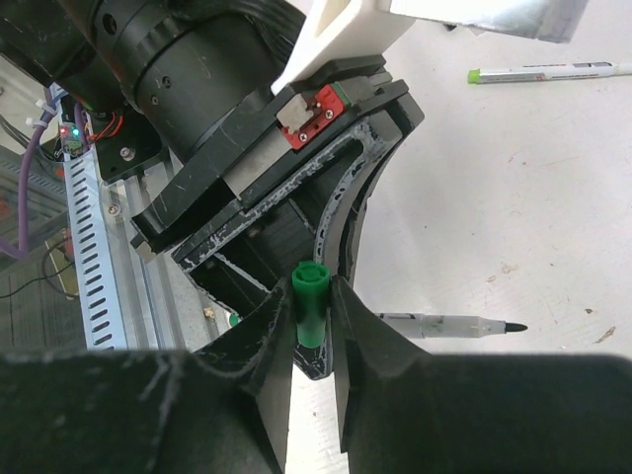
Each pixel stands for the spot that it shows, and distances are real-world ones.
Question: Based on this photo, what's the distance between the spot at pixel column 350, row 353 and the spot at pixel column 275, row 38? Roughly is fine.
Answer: 10 centimeters

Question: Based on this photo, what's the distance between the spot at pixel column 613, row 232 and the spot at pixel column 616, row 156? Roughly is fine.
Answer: 6 centimeters

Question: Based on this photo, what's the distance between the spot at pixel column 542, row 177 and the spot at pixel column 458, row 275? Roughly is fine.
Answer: 9 centimeters

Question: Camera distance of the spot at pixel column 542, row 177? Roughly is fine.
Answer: 28 centimeters

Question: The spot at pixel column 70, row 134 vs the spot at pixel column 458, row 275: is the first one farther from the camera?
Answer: yep

